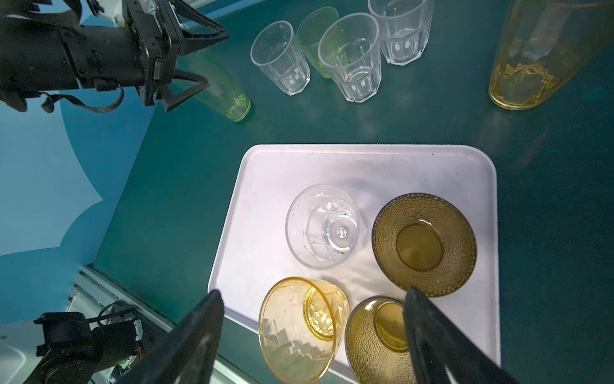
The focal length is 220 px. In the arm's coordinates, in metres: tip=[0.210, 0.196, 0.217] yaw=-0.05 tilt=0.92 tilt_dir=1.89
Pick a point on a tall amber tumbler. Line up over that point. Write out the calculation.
Tall amber tumbler: pixel (555, 34)
Spot straight below the gripper: (377, 285)
Offset right in the picture ≈ 0.175 m
Offset up in the picture ≈ 0.181 m
Picture right, in the arm's axes = (cos(yaw), sin(yaw)) = (cos(-0.05), sin(-0.05)) = (0.999, -0.050)
Picture up, in the arm's axes = (-sin(yaw), cos(yaw)) = (0.050, 0.999)
Move = offset right · picture right + offset up · picture up = 0.175 · (0.999, -0.050) + 0.181 · (0.050, 0.999) = (0.184, 0.172) m
New position = tip + move = (0.210, 0.196) + (0.184, 0.172) = (0.394, 0.368) m
Length of the move = √(0.184² + 0.172²) = 0.252 m
Lined up before moving (within 0.02 m)? 0.252 ≥ 0.02, so no
